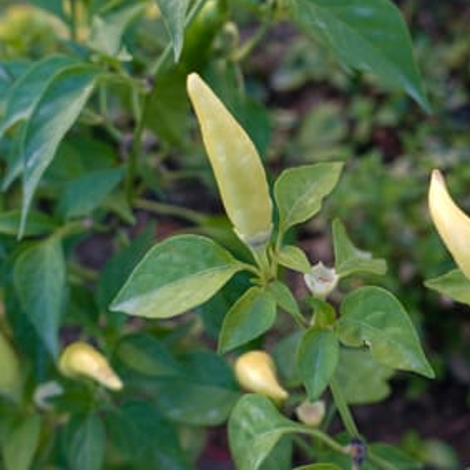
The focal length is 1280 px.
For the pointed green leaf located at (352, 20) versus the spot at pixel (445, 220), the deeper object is the pointed green leaf located at (352, 20).
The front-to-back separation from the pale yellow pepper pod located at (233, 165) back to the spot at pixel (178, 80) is 9.5 cm.
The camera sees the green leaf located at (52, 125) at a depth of 40.5 cm.
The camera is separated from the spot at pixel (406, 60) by 42.4 cm.
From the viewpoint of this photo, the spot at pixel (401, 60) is 42.3 cm away.
